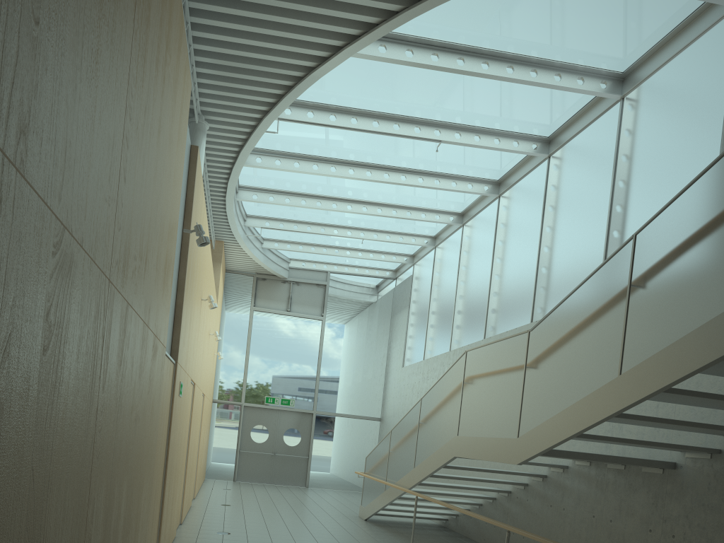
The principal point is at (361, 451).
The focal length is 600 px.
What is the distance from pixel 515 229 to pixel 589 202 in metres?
2.14

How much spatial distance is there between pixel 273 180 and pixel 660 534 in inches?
347

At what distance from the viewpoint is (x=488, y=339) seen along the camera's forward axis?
405 inches

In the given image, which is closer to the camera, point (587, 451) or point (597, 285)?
point (597, 285)

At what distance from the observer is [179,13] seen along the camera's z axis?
3711 mm

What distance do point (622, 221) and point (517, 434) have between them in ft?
10.7

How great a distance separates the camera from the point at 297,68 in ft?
21.0

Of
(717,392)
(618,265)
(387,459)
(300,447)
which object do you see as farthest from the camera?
(300,447)

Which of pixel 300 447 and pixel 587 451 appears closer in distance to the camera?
pixel 587 451

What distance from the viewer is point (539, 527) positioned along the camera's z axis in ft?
26.4

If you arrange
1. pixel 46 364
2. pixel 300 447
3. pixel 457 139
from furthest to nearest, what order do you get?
pixel 300 447 → pixel 457 139 → pixel 46 364

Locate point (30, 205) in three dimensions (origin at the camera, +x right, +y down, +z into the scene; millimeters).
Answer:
(-858, -637, 1555)

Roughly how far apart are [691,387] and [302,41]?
16.6ft

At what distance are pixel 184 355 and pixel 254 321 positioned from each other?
10.4m

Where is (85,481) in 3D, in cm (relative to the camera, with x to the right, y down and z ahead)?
(-113, 12, 246)

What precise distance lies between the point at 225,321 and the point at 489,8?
11.4 m

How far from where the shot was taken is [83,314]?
2.18m

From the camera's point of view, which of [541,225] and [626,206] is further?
[541,225]

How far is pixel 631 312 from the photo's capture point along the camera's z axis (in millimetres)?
4122

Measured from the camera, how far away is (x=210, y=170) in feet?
30.7

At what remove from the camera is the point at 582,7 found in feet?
19.5

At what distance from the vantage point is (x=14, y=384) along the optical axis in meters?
1.57

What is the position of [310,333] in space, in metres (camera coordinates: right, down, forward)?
(-1.45, -3.28, 16.71)
